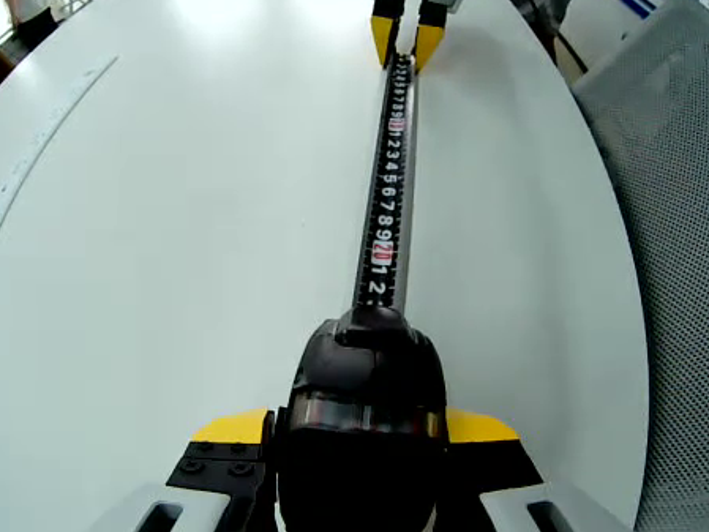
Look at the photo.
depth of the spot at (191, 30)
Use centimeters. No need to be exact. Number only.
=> 33
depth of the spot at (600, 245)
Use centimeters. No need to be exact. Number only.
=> 19
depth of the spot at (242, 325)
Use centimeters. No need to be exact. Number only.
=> 17
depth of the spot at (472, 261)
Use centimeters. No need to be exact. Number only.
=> 19
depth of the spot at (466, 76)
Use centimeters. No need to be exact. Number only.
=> 27
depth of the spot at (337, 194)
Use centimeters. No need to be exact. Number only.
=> 20
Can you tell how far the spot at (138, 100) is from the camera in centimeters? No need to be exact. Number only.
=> 26
